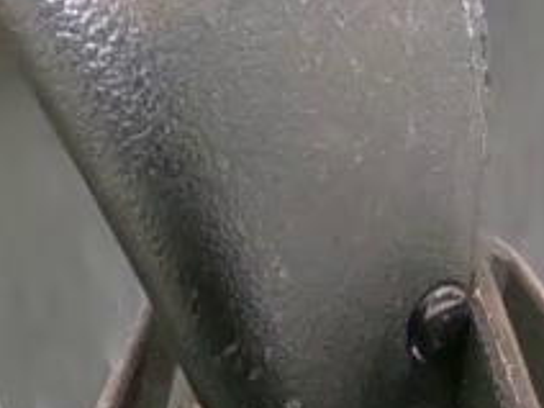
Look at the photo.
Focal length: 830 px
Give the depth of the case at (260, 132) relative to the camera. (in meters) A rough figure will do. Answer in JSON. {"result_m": 0.08}
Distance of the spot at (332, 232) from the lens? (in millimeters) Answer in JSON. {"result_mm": 86}
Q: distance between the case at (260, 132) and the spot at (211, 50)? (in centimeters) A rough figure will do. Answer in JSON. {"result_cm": 1}
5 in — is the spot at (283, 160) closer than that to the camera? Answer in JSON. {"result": true}
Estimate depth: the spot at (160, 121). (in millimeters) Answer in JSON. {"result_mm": 73}
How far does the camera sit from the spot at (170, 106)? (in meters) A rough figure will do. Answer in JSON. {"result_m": 0.07}
